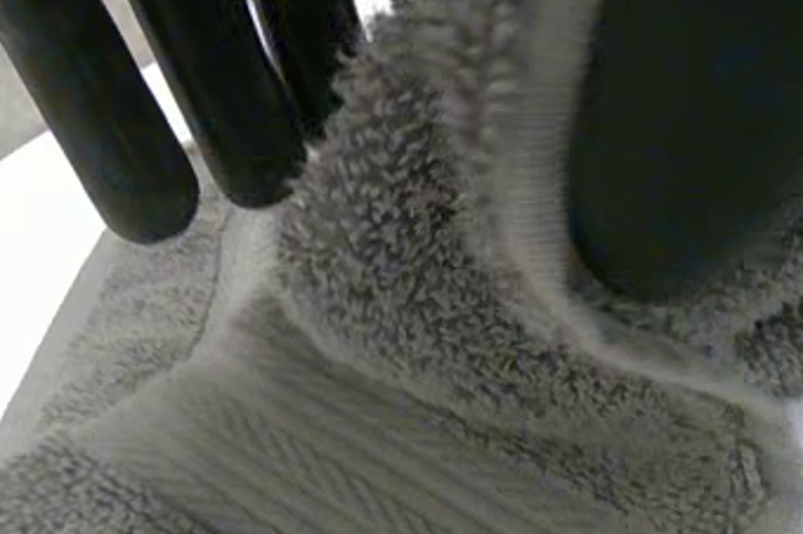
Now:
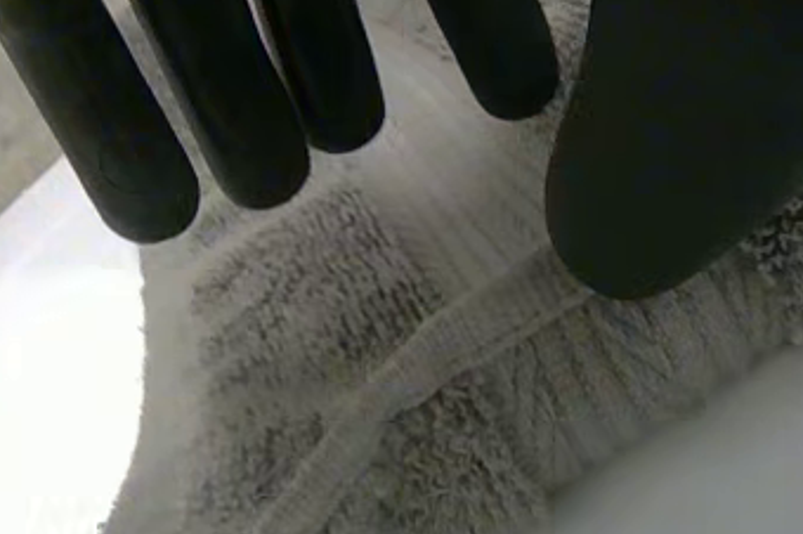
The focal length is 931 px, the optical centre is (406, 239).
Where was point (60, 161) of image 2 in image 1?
out of view
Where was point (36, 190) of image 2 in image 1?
out of view
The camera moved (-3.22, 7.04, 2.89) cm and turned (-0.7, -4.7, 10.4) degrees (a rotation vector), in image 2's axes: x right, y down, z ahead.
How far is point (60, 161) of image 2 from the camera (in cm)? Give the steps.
In image 1: out of view, so can't triangulate
Estimated depth ~ 58.1 cm
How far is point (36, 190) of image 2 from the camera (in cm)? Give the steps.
In image 1: out of view, so can't triangulate
Estimated depth ~ 56.9 cm
